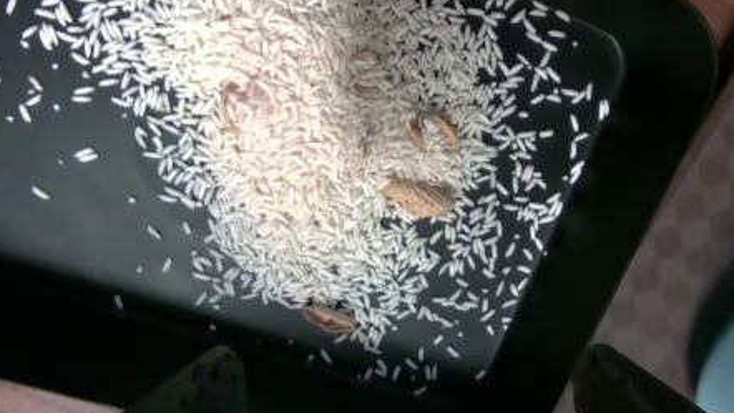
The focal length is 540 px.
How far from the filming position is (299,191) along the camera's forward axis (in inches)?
7.91

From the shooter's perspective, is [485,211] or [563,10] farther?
[485,211]

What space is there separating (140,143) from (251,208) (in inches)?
1.76

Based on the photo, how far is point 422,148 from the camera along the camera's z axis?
19.7cm

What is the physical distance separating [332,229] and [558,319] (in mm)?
93

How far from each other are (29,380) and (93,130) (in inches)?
3.28

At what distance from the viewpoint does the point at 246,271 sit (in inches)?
8.34

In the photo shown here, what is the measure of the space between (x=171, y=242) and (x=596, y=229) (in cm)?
16.0

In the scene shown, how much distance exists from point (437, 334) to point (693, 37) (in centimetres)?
14.4

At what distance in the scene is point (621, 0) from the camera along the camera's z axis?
168 mm

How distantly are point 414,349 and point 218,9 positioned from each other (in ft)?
0.49

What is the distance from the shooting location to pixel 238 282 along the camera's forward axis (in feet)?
0.70

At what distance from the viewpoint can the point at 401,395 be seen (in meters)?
0.23

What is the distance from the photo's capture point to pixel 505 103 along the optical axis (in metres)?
0.20

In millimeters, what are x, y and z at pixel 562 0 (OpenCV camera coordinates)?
(70, -74, 185)

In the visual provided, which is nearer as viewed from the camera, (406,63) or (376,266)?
(406,63)

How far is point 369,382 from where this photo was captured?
22.8 centimetres

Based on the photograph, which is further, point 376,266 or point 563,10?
point 376,266

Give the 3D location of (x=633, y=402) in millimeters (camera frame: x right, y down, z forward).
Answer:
(35, 26, 70)

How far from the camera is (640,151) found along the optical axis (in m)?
0.19

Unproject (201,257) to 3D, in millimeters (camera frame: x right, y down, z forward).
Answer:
(-62, 19, 210)
